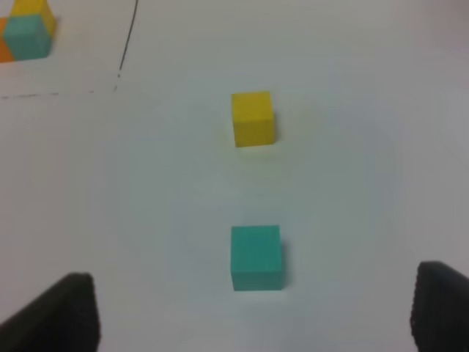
Query: With a dark bar growing down from the image's top, would the teal cube located at <256, 245> stay uncovered longer than the yellow block located at <253, 113>?
Result: yes
Query: With y measured upward from the image's bottom edge, which of the teal cube located at <256, 245> or the yellow block located at <253, 113> comes first when sorting by y descending?
Result: the yellow block
Query: A laser rangefinder at the camera fires one pulse that strikes both the teal block located at <28, 40> and the teal cube located at <256, 245>. Does the reflection off the teal block located at <28, 40> come back later?
Result: yes
Query: Which edge should a side-to-side scan start from, right or left, if the teal cube located at <256, 245> is meant to come ahead of the teal block located at <28, 40>?
Result: right
Query: If the teal block located at <28, 40> were slid straight up to the top edge of the photo, would it still be in the left half?
Result: yes
Query: Would a student be correct in claiming the camera is closer to the teal block located at <28, 40> than to the teal cube located at <256, 245>?
Result: no
